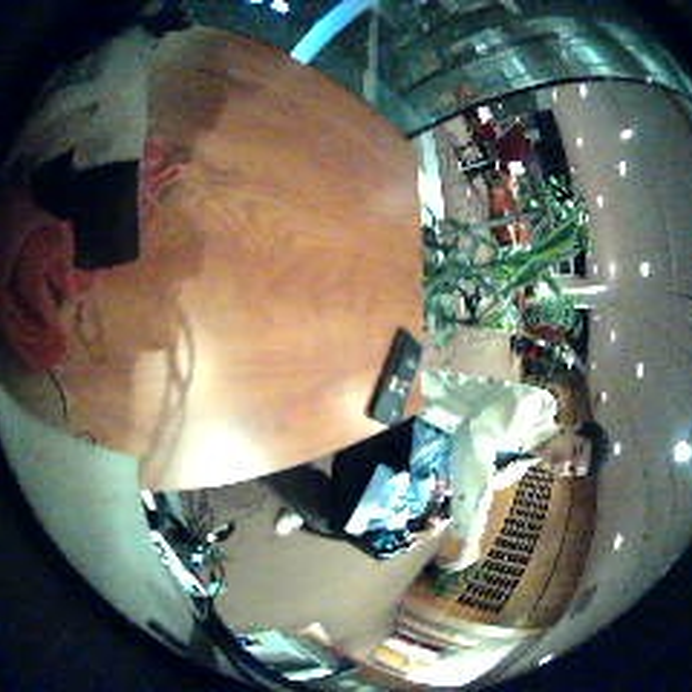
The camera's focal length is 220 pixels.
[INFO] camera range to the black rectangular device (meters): 0.317
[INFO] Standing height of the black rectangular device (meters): 0.018
